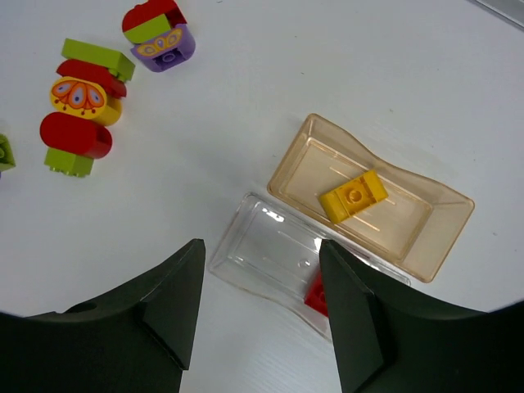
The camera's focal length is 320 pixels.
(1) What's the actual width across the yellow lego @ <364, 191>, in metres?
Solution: 0.031
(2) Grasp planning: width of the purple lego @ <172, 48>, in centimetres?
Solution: 3.4
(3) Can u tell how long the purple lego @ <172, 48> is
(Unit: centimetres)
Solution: 5.9
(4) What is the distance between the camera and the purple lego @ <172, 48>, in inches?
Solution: 12.8
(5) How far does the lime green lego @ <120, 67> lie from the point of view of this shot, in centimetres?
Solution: 33.6
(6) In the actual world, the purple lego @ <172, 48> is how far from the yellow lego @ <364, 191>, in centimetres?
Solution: 24.3
